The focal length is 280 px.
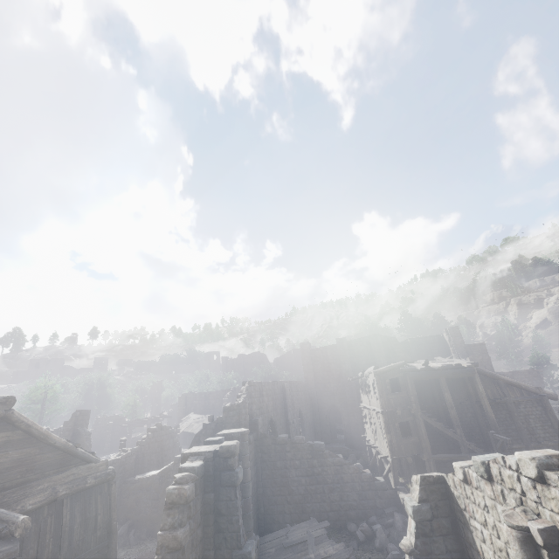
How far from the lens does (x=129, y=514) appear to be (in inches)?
740

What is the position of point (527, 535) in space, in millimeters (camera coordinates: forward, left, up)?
(5586, -4949, -5123)

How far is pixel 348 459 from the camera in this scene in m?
29.0

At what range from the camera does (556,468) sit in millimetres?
5469

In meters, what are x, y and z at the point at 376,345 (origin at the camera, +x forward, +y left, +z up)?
(35.09, -12.12, -8.28)

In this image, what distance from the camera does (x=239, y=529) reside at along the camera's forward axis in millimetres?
10172

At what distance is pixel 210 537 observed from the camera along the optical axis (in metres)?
9.95

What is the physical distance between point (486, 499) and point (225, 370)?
6378 centimetres

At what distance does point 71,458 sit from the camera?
10898 mm

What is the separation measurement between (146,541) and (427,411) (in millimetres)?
20777

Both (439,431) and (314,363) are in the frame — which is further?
(314,363)

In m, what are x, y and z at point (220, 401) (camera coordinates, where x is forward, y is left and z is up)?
(40.16, 8.47, -17.51)

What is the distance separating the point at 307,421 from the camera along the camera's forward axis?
32219 millimetres

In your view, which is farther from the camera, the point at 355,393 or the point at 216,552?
the point at 355,393

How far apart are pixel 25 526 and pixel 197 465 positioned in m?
4.62

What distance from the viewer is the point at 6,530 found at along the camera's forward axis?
23.6 ft

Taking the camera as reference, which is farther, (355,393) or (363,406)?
(355,393)

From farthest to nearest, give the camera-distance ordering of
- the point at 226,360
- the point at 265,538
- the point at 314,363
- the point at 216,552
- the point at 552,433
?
the point at 226,360, the point at 314,363, the point at 552,433, the point at 265,538, the point at 216,552

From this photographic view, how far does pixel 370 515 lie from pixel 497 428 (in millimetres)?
9897

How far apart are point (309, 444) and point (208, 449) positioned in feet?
32.6

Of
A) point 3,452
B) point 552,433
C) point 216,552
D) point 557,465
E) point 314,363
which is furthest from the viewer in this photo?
point 314,363

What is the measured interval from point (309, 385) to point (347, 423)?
6099mm

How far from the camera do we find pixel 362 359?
35.4 meters
